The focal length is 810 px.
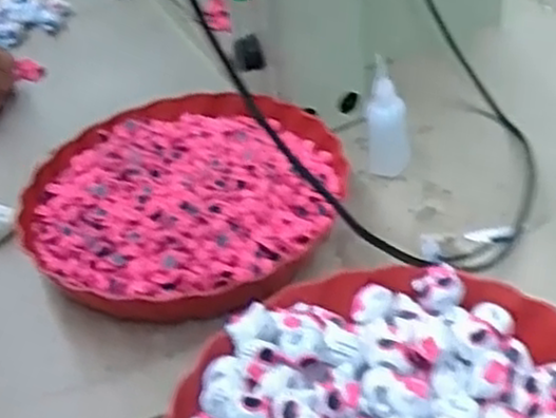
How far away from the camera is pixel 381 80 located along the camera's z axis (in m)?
0.633

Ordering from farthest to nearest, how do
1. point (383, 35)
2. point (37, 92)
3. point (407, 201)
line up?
point (37, 92)
point (383, 35)
point (407, 201)

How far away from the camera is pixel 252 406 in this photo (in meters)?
0.414

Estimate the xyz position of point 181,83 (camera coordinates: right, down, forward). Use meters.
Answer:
(-0.110, -0.144, 0.926)

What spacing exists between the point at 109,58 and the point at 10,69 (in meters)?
0.123

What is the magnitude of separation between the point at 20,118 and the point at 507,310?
1.871ft

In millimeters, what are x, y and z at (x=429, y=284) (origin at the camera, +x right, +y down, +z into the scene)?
(91, 45, 485)

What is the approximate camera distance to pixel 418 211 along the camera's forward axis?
2.067 ft

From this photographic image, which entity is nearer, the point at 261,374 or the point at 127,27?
the point at 261,374

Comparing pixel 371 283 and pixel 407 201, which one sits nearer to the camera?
pixel 371 283

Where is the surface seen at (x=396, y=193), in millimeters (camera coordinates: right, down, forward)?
(96, -12, 655)

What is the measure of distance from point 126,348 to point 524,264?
27.7 cm

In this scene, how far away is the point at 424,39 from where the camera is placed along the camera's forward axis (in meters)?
0.734

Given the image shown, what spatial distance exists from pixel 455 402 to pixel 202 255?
19.4 centimetres

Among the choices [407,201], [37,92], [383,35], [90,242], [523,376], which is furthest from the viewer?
[37,92]

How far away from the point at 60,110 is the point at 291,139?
0.316 m

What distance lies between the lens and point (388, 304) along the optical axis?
0.497 metres

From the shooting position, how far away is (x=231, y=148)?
2.022ft

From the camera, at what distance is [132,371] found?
0.554 meters

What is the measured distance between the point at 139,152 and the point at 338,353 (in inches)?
10.38

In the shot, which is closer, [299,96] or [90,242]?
[90,242]

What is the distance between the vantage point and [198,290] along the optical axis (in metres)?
0.527

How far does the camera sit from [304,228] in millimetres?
573
